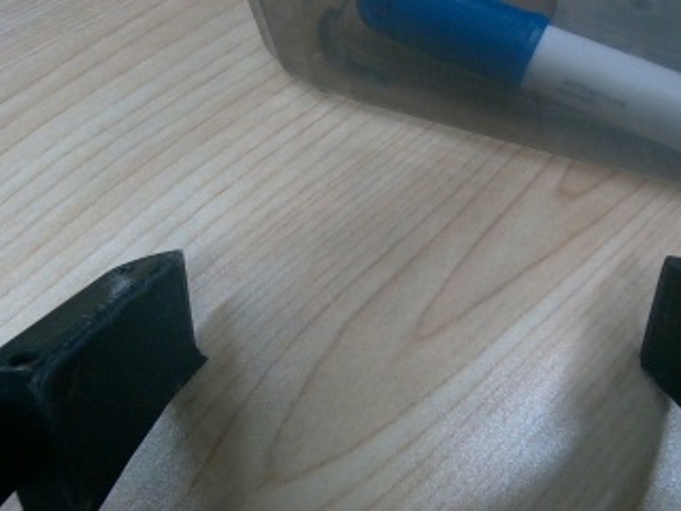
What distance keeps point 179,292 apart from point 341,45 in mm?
90

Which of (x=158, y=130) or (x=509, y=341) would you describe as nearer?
(x=509, y=341)

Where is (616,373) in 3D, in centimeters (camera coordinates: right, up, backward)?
(5.9, -2.5, -9.4)

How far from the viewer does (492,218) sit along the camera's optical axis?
0.111 m

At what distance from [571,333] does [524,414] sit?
0.070 feet

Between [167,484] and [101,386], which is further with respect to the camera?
[167,484]

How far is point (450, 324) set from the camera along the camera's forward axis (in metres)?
0.100

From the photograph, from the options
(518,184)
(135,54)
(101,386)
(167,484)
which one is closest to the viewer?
(101,386)

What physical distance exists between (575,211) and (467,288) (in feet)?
0.117

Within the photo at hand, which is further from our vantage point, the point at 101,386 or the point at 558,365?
the point at 558,365

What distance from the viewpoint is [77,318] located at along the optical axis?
6.5 cm

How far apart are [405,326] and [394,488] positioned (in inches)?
1.26

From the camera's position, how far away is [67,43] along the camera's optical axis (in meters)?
0.140

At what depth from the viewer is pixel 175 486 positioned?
90 mm

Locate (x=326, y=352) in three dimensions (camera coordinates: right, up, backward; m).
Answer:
(-0.003, -0.021, -0.099)

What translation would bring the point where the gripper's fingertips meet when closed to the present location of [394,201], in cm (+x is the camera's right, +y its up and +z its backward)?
(-0.5, 2.1, -0.1)

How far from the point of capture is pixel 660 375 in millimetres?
85

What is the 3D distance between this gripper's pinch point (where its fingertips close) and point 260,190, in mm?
45

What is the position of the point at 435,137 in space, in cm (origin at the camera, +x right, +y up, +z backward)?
(2.5, 3.1, -12.1)

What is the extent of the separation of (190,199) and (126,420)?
6.1cm

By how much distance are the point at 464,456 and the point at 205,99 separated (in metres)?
0.110

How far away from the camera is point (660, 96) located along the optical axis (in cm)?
9.2

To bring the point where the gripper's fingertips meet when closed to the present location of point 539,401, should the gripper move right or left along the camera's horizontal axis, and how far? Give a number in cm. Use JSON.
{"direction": "right", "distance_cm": 2.3}

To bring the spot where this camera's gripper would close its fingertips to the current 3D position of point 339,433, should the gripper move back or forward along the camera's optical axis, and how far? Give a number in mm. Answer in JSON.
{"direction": "back", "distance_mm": 20}

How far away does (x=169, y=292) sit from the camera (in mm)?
79

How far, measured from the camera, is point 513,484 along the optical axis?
8.7 cm

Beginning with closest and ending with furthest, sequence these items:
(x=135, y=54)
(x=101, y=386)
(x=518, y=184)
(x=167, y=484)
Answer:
(x=101, y=386) < (x=167, y=484) < (x=518, y=184) < (x=135, y=54)
